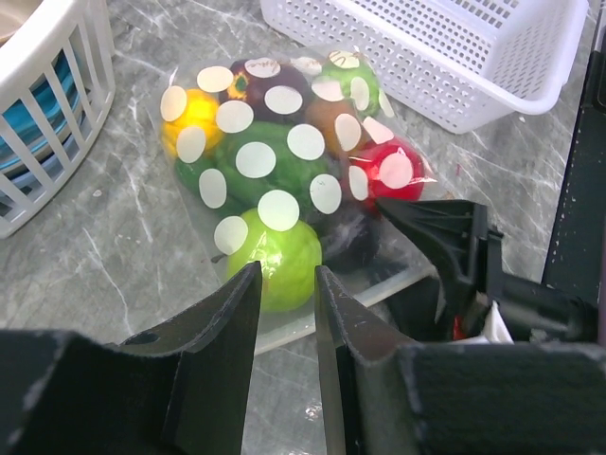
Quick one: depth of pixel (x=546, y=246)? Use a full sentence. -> Measured from the camera, pixel (x=546, y=246) is 0.413 m away.
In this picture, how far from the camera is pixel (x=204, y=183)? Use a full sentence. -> The image puts pixel (x=204, y=183) at a depth of 0.280 m.
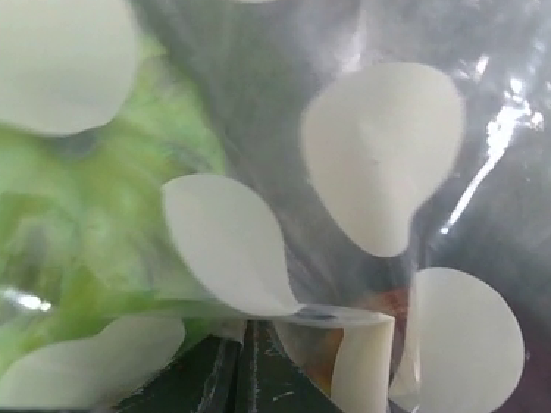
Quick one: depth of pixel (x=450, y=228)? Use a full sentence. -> Measured from the camera, pixel (x=450, y=228) is 0.151 m away.
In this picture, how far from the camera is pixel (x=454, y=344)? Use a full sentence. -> The image puts pixel (x=454, y=344) at a depth of 0.157 m.
